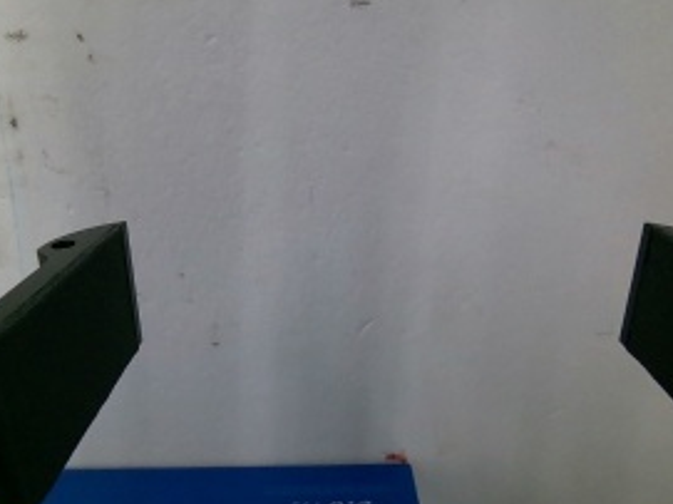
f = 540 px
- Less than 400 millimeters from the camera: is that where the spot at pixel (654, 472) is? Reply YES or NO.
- YES
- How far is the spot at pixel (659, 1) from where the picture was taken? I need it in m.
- Depth: 0.194 meters.
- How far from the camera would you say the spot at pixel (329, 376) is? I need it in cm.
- Somewhere near 22.9 centimeters.
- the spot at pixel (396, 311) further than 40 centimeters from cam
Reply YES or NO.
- NO
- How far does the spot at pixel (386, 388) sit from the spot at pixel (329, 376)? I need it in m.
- Estimated: 0.025 meters.
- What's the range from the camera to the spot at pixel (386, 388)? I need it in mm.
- Roughly 231 millimeters.
